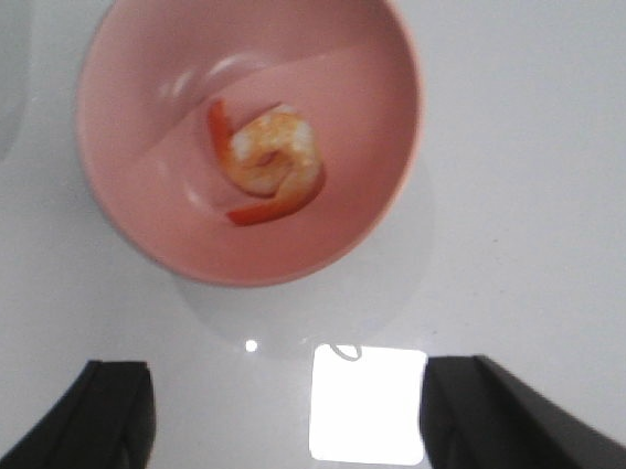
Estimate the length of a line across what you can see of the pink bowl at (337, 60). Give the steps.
True span ≈ 13.2 cm
Edges: (80, 142), (415, 142)
Apparent span = 415 - 80 = 335 px
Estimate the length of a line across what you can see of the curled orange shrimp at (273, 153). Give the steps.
True span ≈ 4.7 cm
Edges: (221, 165), (316, 145)
Apparent span = √((316 - 221)² + (165 - 145)²) = 97 px
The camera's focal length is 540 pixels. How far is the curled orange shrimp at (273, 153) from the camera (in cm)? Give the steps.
Distance from the camera = focal length · true span / apparent span = 540 · 4.7 / 97 = 26.2 cm
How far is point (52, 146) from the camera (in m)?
0.28
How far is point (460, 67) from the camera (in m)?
0.28
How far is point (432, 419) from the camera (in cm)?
10.7
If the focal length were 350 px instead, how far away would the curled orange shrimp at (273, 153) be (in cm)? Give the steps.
Distance from the camera = focal length · true span / apparent span = 350 · 4.7 / 97 = 17.0 cm
